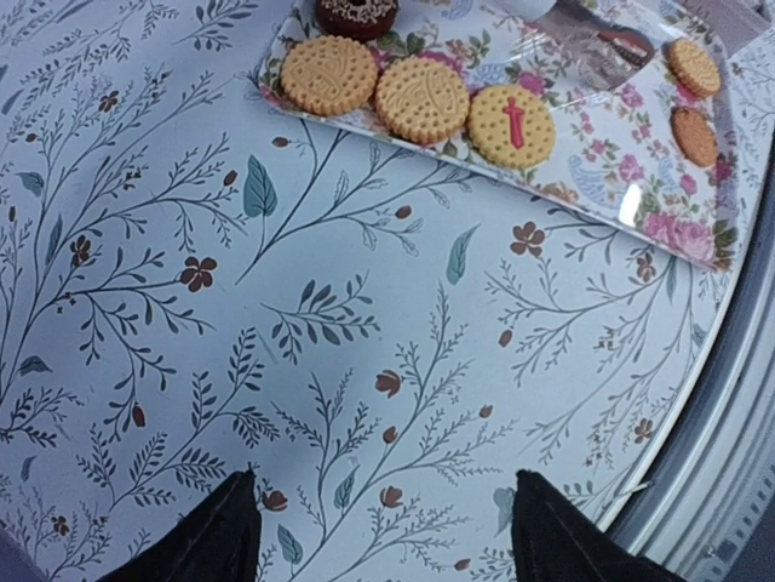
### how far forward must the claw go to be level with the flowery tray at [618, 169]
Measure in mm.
Roughly 151 mm.

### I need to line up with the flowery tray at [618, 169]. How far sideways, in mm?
133 mm to the right.

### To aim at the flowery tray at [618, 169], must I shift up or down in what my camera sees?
Direction: up.

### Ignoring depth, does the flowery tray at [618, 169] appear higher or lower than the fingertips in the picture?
The flowery tray at [618, 169] is higher in the picture.

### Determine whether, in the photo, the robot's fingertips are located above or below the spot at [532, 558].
In the photo, the robot's fingertips are above the spot at [532, 558].

